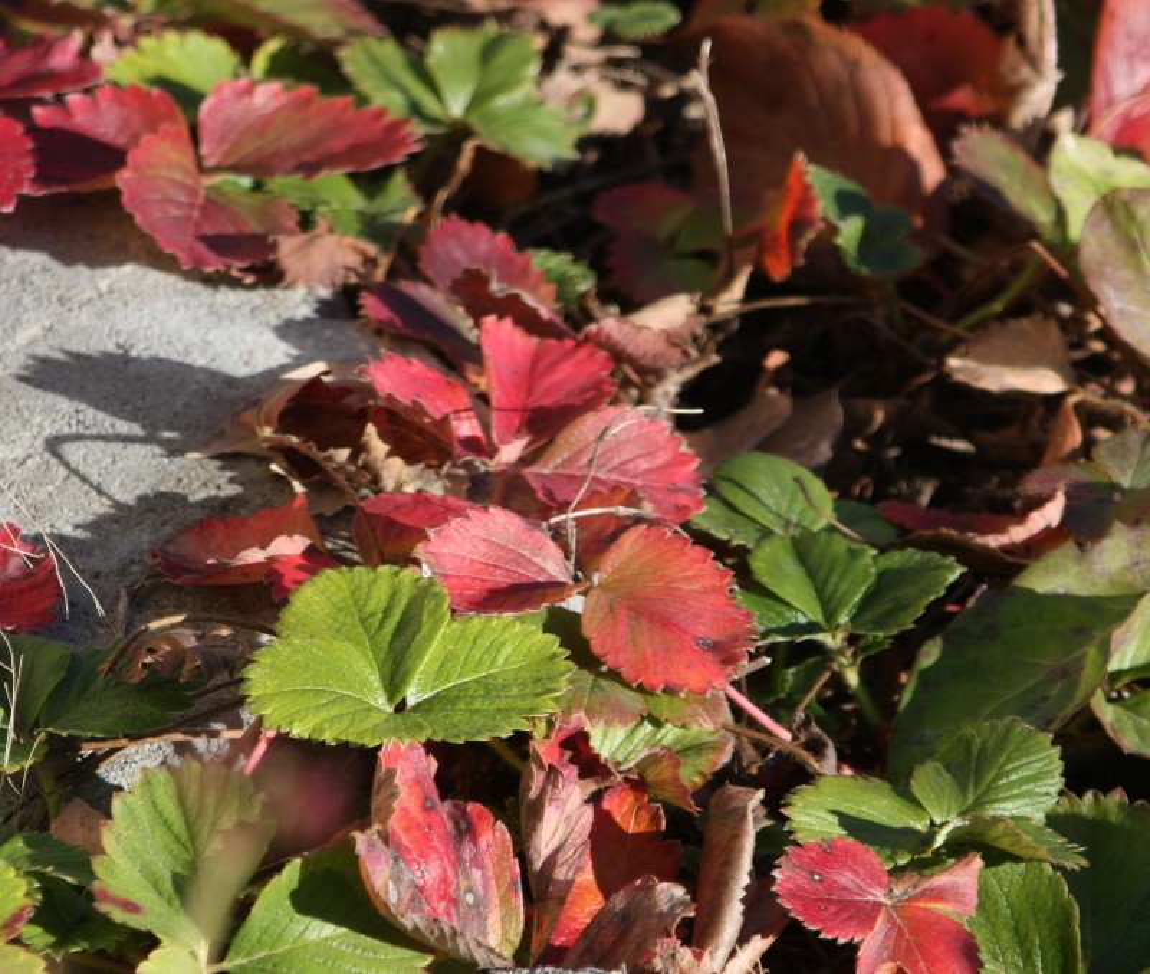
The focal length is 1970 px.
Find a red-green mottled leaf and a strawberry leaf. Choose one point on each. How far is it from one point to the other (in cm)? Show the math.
Red-green mottled leaf: pixel (439, 863), depth ≈ 39.8 cm
Strawberry leaf: pixel (398, 665), depth ≈ 40.7 cm
Difference in the image plane ≈ 4.0 cm
Depth difference = 40.7 − 39.8 = 0.9 cm
Straight-line distance = √(difference in the image plane² + depth difference²) = √(4.0² + 0.9²) = 4.1 cm
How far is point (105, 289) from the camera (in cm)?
55.9
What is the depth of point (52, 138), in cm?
57.1
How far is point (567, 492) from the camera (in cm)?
47.5
